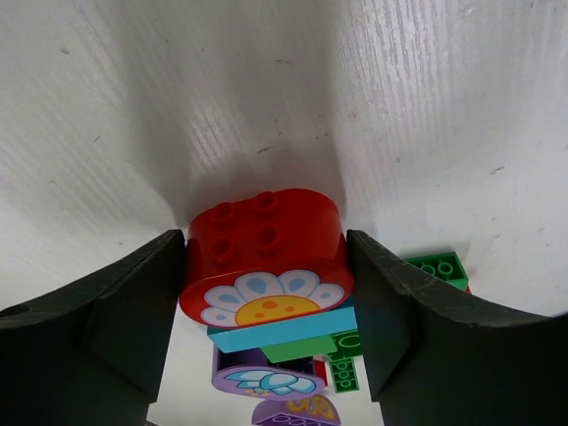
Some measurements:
**Question:** Does the end effector have to travel left to line up with the green brick at (322, 345)? True or false?
**Answer:** false

**Question:** Does the end effector have to travel left to line up with the green lego at (444, 266)? True or false?
**Answer:** false

**Question:** the depth at the green brick at (322, 345) in cm?
**Answer:** 16.6 centimetres, roughly.

